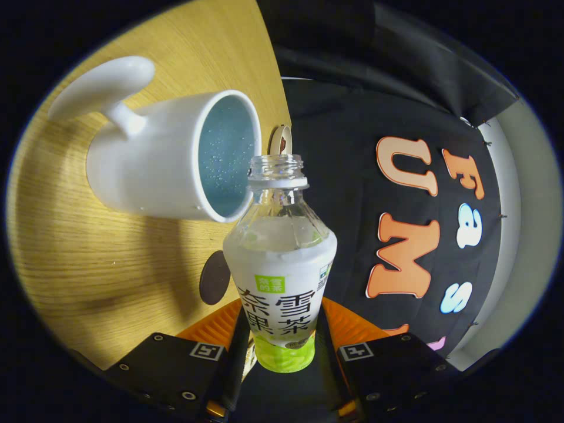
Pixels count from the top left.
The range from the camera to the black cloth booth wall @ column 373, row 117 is 73.3cm.
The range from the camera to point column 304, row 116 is 77.2cm.
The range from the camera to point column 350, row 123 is 73.9cm.
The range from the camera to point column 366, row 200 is 65.4cm.
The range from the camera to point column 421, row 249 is 57.7cm.
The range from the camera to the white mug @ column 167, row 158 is 5.9cm.
